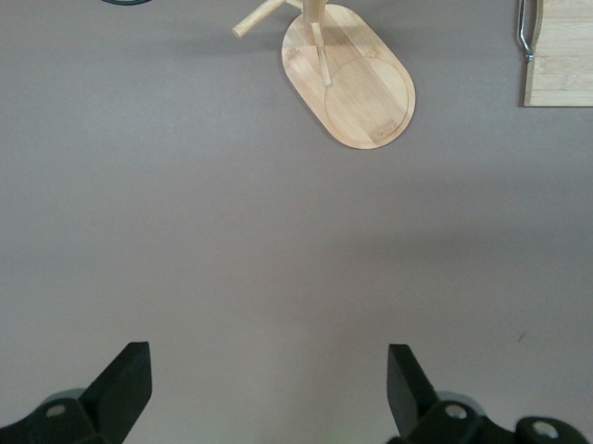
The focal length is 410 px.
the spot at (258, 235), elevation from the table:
0.000 metres
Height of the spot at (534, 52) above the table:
0.017 metres
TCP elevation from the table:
0.459 metres
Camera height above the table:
0.609 metres
